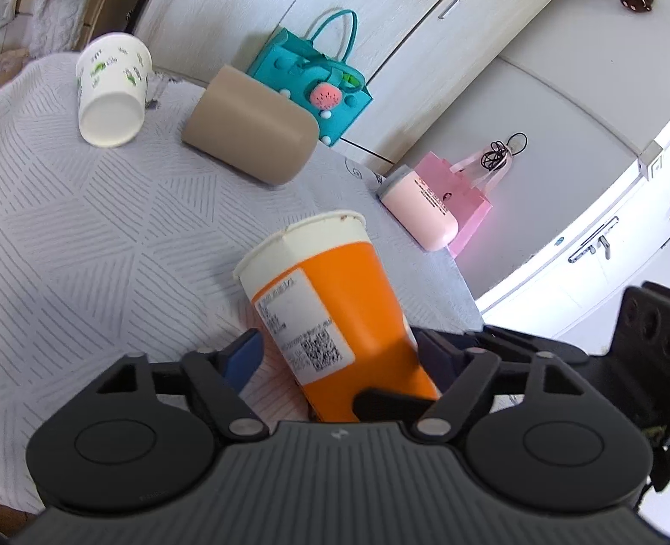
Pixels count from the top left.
pixel (298, 48) → pixel (415, 159) length (inches): 26
relative depth pixel (552, 302) wrt pixel (384, 455) (inches): 37
pixel (92, 255) or pixel (298, 48) in front: pixel (92, 255)
pixel (327, 121) distance from lens (inches): 29
